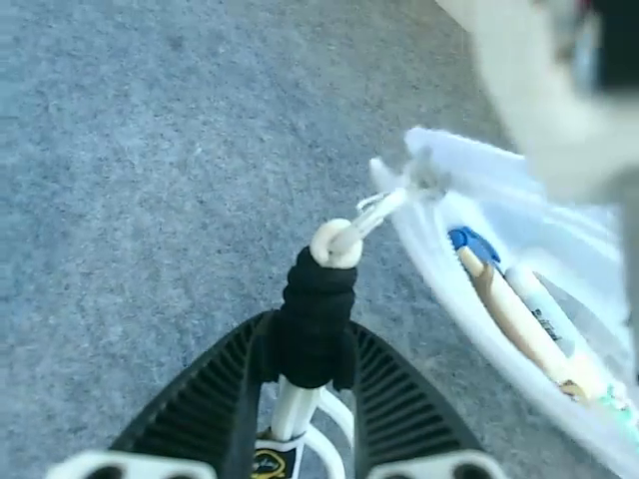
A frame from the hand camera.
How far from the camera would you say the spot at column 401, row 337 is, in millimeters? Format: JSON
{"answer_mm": 248}
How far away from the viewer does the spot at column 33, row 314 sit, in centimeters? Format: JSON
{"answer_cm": 18.9}
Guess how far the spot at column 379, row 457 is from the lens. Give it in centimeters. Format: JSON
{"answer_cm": 7.9}
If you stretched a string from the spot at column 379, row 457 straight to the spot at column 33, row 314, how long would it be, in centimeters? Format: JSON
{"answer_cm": 17.3}
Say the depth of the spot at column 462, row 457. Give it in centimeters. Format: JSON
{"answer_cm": 7.7}
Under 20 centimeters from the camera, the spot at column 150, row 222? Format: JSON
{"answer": false}
